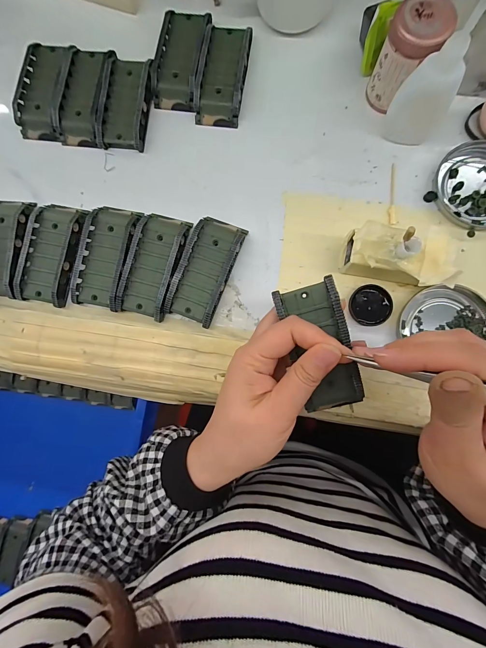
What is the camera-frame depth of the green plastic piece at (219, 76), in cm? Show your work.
Opposite edges: (229, 28), (213, 125)
True size across the line of sight ≈ 9.6 cm
Size in the image = √((229 - 213)² + (125 - 28)²) = 98 px
Focal length ≈ 290 px
Depth = focal length · true size / size in the image = 290 · 9.6 / 98 = 28.4 cm
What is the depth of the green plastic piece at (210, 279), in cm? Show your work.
Opposite edges: (223, 222), (184, 317)
True size across the line of sight ≈ 9.3 cm
Size in the image = √((223 - 184)² + (317 - 222)²) = 103 px
Depth = focal length · true size / size in the image = 290 · 9.3 / 103 = 26.2 cm
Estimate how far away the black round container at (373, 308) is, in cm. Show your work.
Opposite edges: (348, 305), (393, 305)
True size across the line of sight ≈ 4.0 cm
Size in the image = 393 - 348 = 45 px
Depth = focal length · true size / size in the image = 290 · 4.0 / 45 = 25.8 cm
